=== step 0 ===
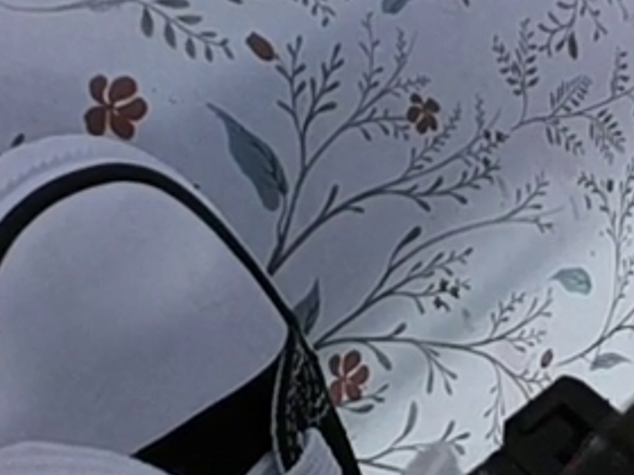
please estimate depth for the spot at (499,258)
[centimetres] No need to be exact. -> 26
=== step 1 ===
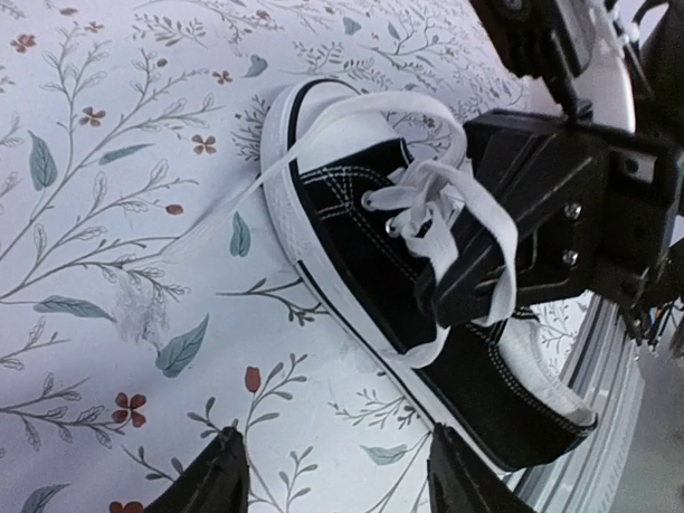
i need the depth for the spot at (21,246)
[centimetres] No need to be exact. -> 12
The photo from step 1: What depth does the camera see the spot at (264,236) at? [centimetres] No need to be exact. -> 18
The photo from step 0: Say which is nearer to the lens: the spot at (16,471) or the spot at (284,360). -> spot at (16,471)
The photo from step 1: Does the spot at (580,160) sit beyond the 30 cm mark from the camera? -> no
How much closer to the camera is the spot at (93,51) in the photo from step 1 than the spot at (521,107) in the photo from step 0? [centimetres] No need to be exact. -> 11
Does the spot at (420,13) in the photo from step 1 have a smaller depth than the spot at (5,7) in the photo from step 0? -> no
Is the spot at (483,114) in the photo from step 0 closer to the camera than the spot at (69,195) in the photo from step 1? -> no
